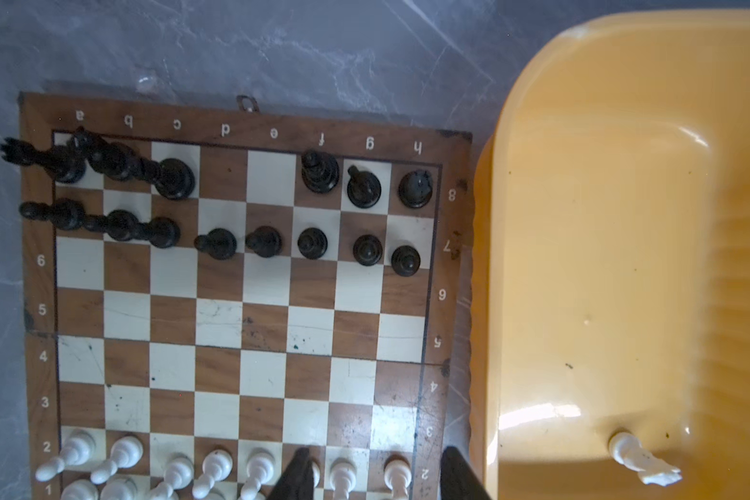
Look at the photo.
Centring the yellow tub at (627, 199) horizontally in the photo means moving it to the left.
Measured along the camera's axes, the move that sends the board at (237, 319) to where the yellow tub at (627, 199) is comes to 22 cm right, 6 cm up and 1 cm forward.
